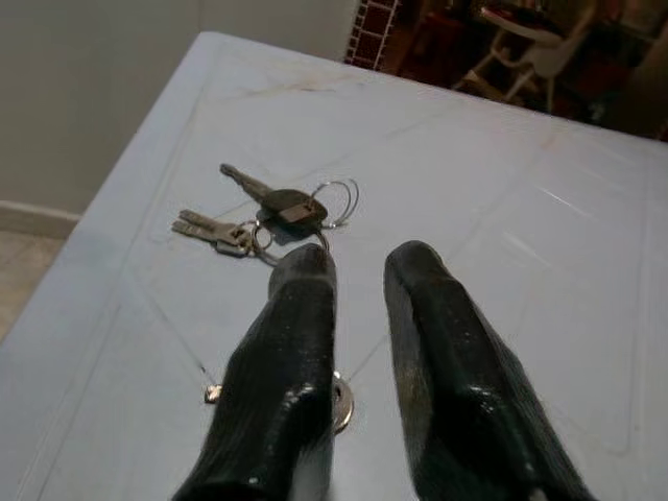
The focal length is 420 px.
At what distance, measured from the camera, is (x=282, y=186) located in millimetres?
258

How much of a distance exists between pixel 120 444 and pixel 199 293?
6.7 centimetres

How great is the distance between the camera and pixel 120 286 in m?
0.17

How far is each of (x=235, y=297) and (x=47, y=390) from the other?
0.241 ft

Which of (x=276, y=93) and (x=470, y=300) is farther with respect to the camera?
(x=276, y=93)

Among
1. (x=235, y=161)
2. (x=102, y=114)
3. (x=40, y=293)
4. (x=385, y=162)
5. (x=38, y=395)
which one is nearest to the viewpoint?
(x=38, y=395)

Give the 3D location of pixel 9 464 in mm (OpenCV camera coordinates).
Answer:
(-90, 61, 117)

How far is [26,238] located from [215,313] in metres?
1.12

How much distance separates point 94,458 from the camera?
0.403 ft

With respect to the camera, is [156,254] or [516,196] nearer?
[156,254]

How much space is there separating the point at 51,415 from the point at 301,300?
0.354 ft

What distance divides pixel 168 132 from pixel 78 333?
0.17 m

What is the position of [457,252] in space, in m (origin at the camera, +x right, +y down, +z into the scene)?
(0.075, 0.004, 0.254)

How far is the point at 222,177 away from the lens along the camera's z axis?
0.824 feet

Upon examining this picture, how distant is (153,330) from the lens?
6.33 inches

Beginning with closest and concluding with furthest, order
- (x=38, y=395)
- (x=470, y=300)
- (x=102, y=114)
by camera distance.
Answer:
(x=470, y=300), (x=38, y=395), (x=102, y=114)

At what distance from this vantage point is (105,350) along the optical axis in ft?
0.49

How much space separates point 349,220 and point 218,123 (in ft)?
0.43

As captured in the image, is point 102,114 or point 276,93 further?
point 102,114

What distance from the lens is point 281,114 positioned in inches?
13.46

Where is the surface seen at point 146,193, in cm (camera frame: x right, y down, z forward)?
(-10.0, -2.8, 22.2)

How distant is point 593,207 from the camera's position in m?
0.36

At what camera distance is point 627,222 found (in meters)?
0.36
